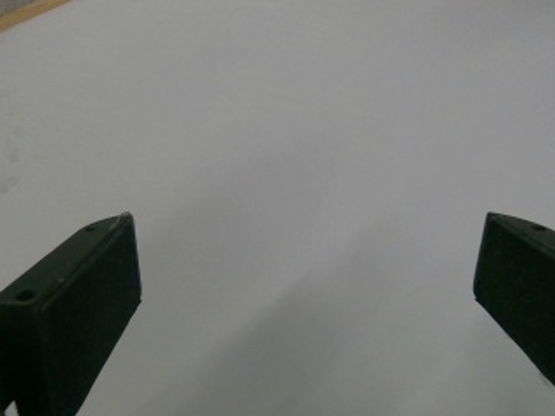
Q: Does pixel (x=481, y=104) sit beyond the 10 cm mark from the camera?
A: yep
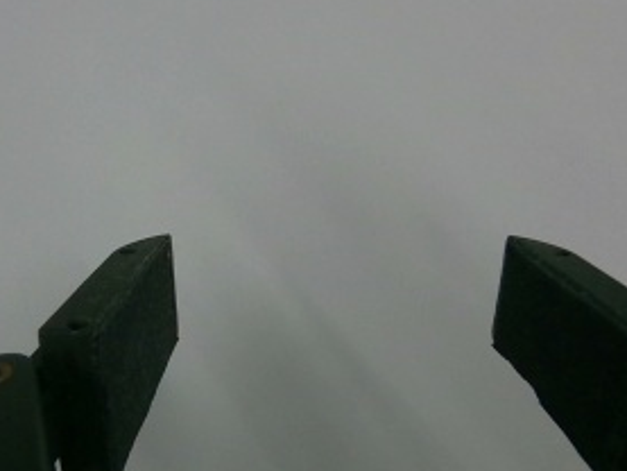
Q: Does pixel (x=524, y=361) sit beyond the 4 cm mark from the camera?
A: yep
